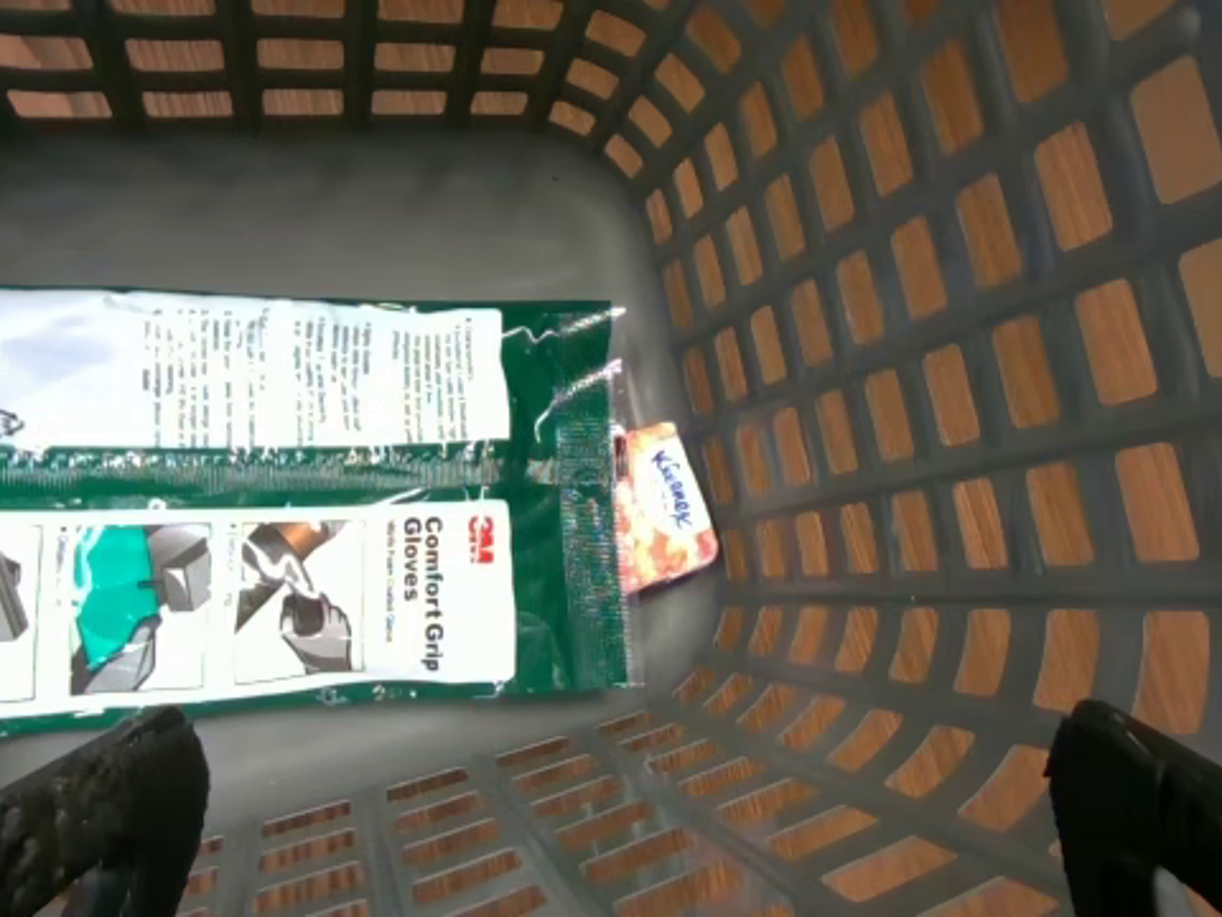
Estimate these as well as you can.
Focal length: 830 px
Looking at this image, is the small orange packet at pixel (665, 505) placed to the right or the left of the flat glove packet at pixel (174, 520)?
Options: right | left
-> right
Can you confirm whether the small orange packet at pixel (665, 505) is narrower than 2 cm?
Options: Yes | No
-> No
